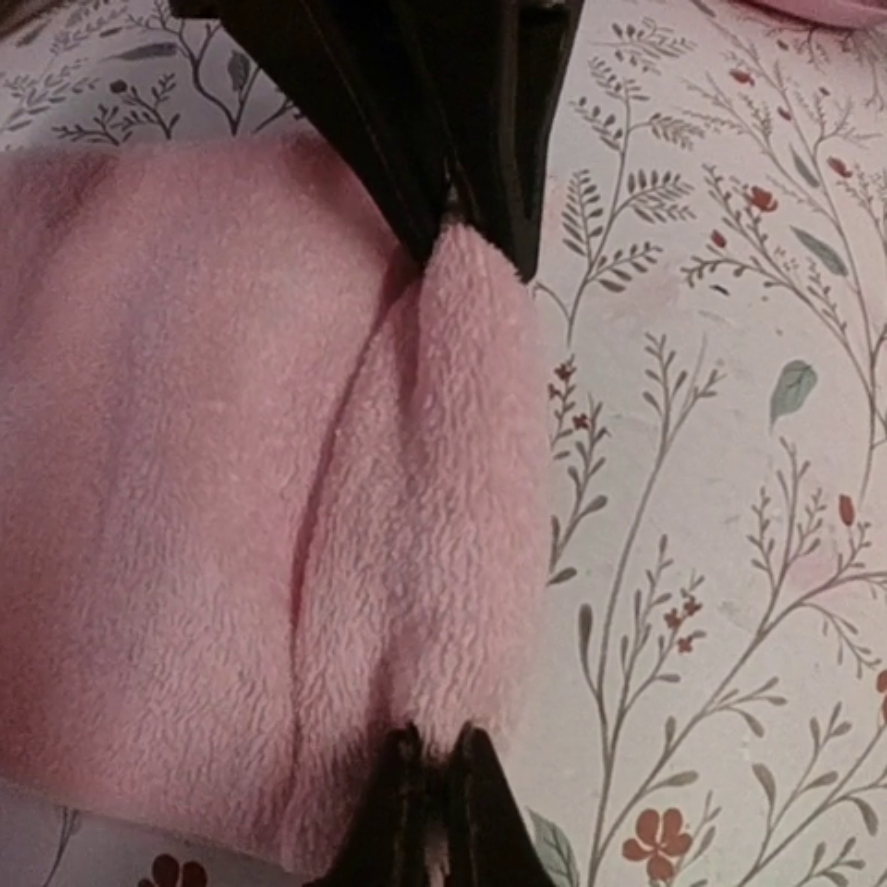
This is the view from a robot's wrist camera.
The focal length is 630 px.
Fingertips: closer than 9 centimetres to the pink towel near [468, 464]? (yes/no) yes
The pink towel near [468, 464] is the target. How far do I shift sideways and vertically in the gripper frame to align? 0.5 centimetres right / 4.0 centimetres up
